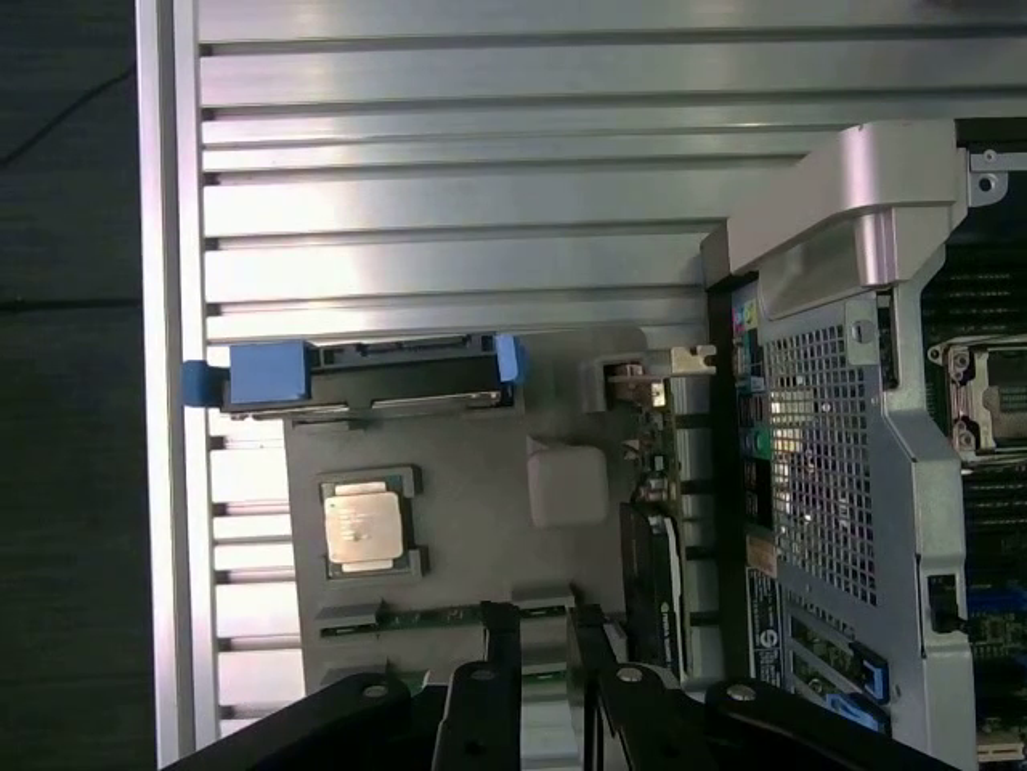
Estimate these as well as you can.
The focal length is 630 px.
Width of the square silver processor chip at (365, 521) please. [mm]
Something like 43 mm.
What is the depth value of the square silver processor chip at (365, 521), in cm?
It's about 35.6 cm away.
